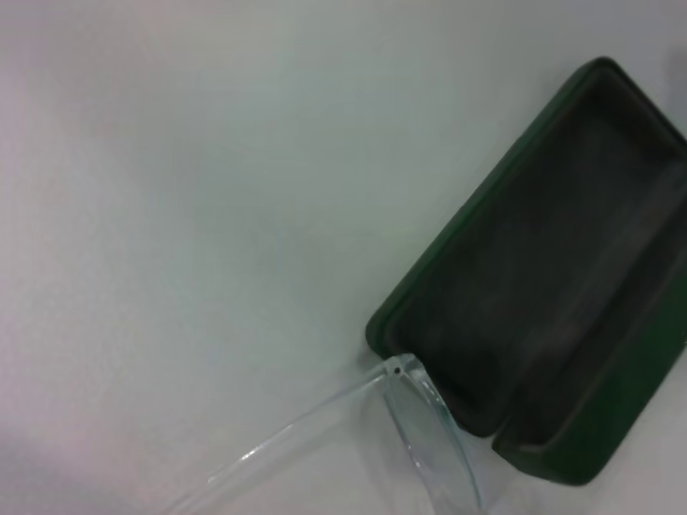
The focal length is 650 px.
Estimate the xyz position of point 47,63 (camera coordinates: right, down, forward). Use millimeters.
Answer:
(-100, -64, 216)

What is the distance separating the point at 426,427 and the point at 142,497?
0.351ft

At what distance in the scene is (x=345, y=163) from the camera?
0.247m

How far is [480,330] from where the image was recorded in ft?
0.837

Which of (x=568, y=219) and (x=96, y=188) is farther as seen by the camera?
(x=568, y=219)

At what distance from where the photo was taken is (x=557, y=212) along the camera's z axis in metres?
0.269

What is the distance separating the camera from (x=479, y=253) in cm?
25.5

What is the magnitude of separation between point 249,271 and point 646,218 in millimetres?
171

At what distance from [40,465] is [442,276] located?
0.154 metres

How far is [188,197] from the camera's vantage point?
0.750ft

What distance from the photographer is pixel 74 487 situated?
216 millimetres

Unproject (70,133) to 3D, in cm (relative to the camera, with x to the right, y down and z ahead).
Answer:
(-9.3, -4.2, 21.7)

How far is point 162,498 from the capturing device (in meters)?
0.225

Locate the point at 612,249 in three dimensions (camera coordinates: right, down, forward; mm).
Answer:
(111, -4, 277)

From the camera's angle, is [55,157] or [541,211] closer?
[55,157]

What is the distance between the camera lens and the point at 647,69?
0.296 metres

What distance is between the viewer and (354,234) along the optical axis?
248mm

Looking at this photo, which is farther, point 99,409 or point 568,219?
point 568,219

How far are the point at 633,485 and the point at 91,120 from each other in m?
0.268

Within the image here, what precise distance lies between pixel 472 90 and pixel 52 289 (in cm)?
17.5

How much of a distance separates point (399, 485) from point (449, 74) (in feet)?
0.538
